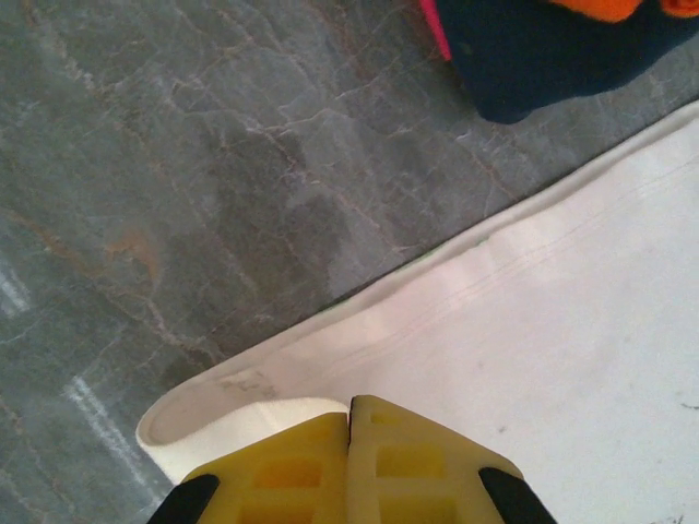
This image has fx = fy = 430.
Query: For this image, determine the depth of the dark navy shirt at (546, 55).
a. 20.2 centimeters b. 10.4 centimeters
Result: b.
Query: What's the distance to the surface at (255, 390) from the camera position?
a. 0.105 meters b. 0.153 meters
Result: b.
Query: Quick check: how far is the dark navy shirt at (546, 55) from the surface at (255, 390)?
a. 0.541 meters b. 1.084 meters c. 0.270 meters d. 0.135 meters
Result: d.
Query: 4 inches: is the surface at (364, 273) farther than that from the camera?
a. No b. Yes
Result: b.
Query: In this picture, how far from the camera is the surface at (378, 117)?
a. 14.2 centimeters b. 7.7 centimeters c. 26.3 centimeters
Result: a.
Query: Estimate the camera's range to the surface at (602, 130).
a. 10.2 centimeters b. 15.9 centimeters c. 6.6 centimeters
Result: b.
